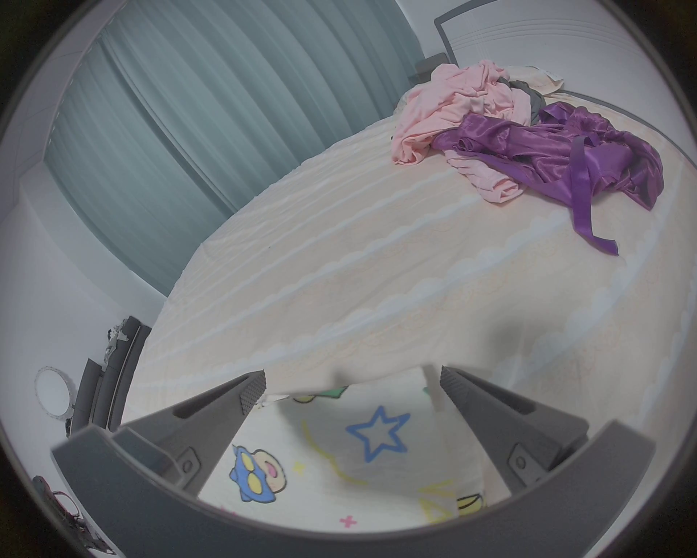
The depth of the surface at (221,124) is 0.833 m.
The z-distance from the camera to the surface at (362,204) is 0.263 m.
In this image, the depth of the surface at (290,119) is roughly 0.916 m.
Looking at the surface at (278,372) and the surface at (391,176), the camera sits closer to the surface at (278,372).
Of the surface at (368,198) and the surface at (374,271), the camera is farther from the surface at (368,198).
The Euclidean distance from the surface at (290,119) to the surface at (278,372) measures 1.346 m.
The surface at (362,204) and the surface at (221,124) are 1.333 m apart.
